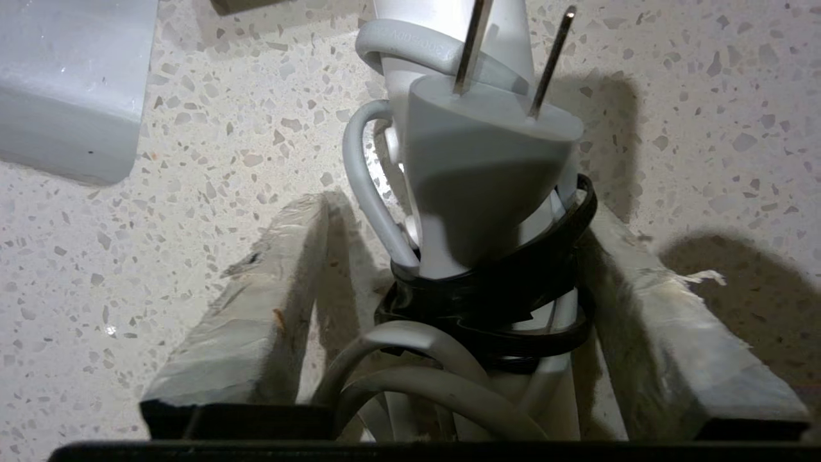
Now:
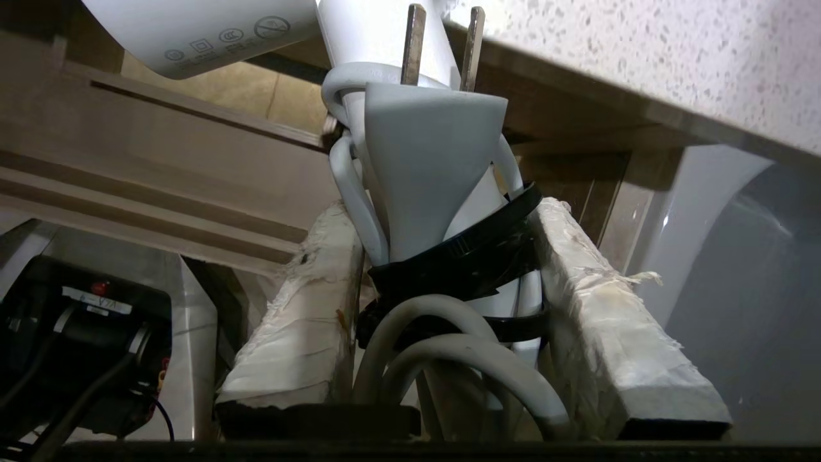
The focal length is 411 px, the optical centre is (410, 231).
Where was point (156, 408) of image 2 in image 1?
out of view
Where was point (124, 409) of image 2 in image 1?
out of view
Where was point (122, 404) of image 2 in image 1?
out of view
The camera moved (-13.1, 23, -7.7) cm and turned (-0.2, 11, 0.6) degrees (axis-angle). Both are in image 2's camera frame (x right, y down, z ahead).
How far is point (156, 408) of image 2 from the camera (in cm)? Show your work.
Same point in image 1: out of view, so can't triangulate
Depth ~ 85.4 cm
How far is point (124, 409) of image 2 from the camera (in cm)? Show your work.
Same point in image 1: out of view, so can't triangulate
Depth ~ 94.3 cm
